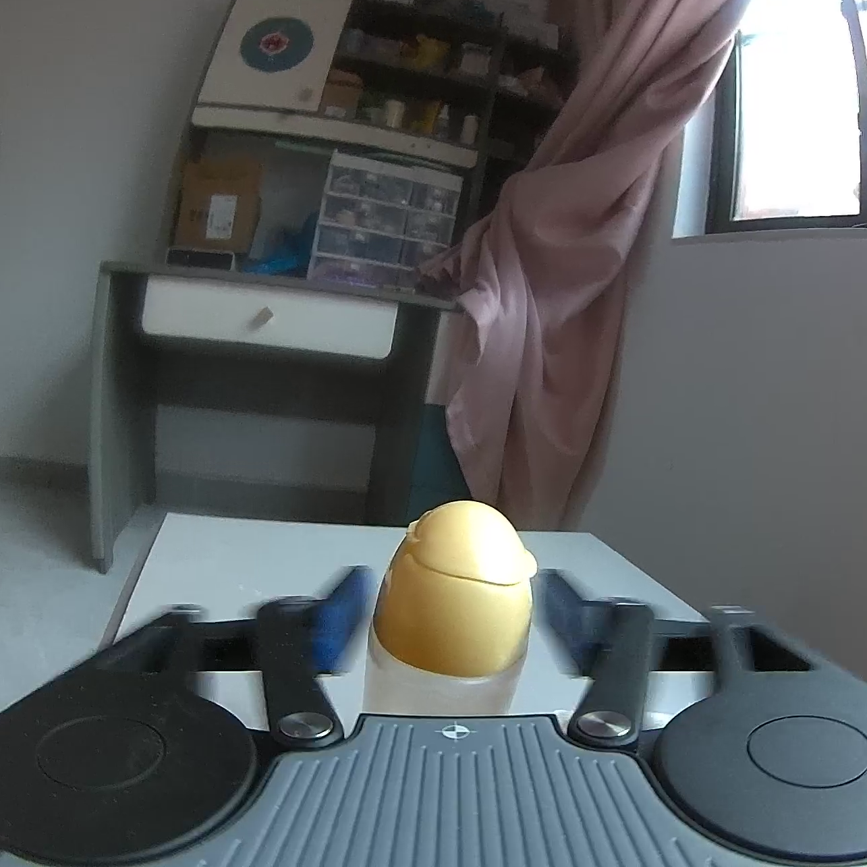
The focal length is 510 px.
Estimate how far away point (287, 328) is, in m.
1.004
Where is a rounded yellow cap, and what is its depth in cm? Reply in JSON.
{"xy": [454, 600], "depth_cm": 9.9}
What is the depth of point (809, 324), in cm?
64.7
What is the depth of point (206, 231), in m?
1.234
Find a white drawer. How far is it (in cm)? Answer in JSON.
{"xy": [180, 308], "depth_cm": 91.6}
